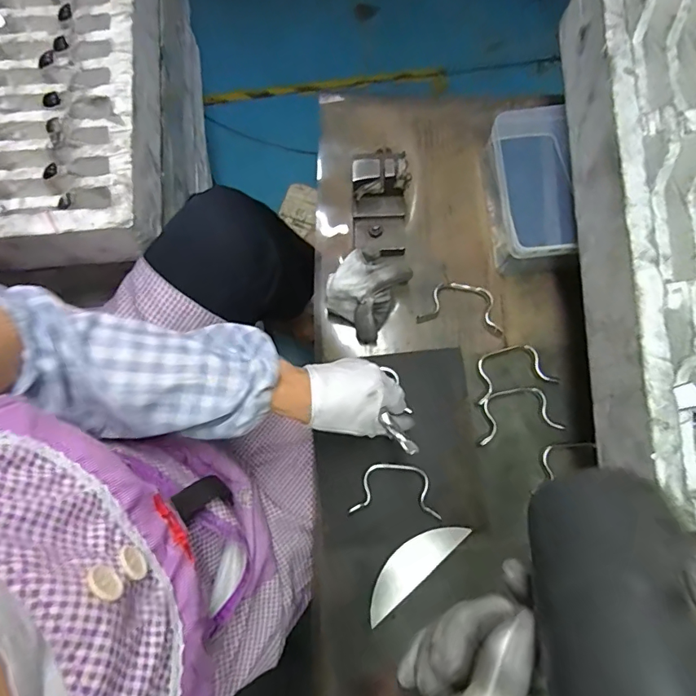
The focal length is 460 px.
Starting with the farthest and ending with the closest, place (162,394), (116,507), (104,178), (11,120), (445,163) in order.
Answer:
1. (445,163)
2. (11,120)
3. (104,178)
4. (162,394)
5. (116,507)

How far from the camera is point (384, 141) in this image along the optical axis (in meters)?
0.616

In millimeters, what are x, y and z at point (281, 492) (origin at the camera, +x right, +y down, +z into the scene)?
(-82, 179, 573)

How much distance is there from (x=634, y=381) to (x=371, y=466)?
0.869 feet

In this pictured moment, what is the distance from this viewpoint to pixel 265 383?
0.399 meters

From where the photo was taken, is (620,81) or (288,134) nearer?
(620,81)

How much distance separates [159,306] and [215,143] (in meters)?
1.216

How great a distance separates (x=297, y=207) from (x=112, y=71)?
1.858ft

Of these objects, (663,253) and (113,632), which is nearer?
(113,632)

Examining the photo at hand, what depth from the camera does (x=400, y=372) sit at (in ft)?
1.801

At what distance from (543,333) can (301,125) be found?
1260 millimetres

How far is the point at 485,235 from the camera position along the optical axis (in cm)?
59.3

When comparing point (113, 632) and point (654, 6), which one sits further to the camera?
point (654, 6)

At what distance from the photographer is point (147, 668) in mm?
232

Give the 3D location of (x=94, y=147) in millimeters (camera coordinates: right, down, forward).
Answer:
(-252, -199, 462)

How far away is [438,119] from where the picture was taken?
62.7 centimetres

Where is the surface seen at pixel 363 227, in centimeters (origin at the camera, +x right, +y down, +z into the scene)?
(1.8, -14.7, 56.7)

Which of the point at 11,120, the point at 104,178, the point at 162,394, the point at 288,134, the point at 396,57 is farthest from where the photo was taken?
the point at 396,57

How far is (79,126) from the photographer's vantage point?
472 millimetres

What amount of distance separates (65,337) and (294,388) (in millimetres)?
189

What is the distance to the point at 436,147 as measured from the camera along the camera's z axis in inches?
24.58

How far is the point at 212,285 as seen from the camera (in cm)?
51.0

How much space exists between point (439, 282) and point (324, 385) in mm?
222
